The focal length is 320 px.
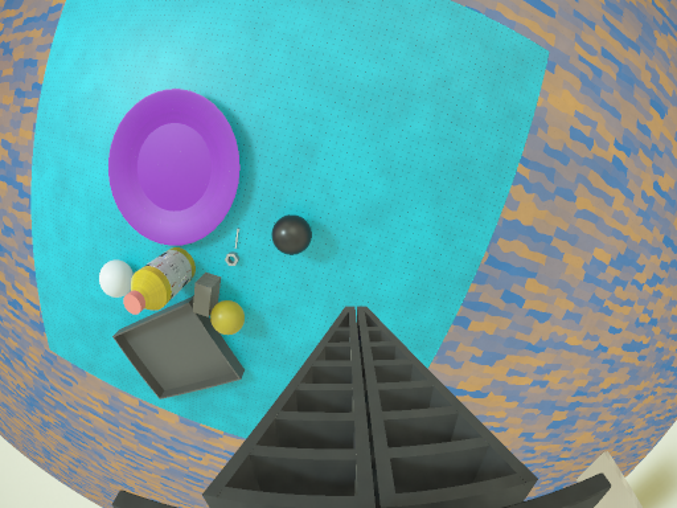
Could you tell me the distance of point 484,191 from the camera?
1.459 feet

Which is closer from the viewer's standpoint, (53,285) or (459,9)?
(459,9)

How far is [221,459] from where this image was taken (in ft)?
5.567

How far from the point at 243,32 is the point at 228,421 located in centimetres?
74.5

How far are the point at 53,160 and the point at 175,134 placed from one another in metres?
0.310

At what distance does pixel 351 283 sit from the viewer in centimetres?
49.9

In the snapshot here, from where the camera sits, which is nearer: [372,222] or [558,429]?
[372,222]

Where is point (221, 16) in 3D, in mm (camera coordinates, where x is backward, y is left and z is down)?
(-364, 175, -354)

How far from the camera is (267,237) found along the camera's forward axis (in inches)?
18.78

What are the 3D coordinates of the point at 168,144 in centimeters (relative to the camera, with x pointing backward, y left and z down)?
(-42.7, 26.2, -16.8)

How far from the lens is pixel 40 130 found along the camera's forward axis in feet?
1.350

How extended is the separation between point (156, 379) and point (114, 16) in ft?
2.375

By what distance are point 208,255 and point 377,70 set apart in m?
0.382

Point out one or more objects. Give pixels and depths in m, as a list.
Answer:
- bottle [159, 281]: 0.393 m
- ball [291, 234]: 0.417 m
- nut [229, 261]: 0.484 m
- plate [173, 167]: 0.439 m
- block [206, 294]: 0.463 m
- tray [179, 351]: 0.554 m

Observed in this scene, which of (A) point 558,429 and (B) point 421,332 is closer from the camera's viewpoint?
(B) point 421,332

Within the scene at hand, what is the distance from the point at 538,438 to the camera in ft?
5.278

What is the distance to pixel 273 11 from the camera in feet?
1.193

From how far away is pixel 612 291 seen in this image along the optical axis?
124.4cm
